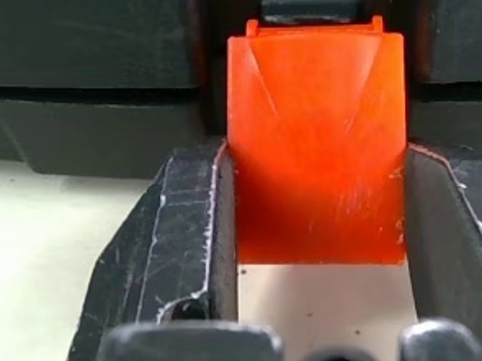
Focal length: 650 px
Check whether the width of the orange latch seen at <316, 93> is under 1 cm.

No

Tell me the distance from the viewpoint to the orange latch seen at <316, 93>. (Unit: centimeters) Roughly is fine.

Close to 10 cm.

